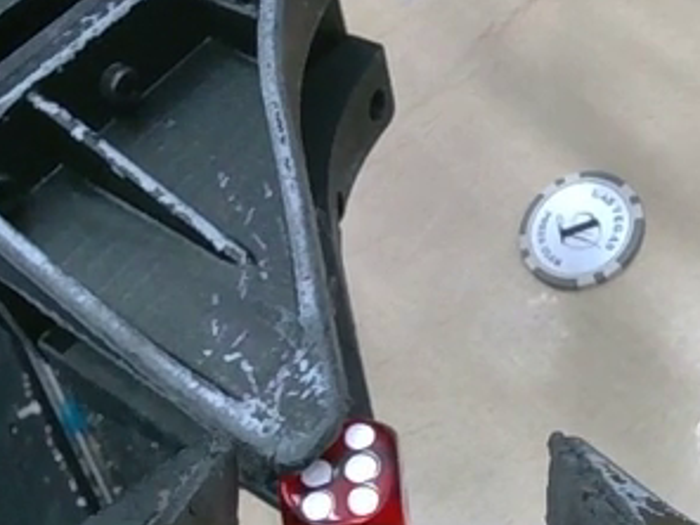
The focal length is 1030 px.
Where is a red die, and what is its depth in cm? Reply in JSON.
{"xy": [341, 497], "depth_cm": 14.4}
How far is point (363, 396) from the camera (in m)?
0.159
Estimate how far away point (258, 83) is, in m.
0.186
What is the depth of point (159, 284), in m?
0.164
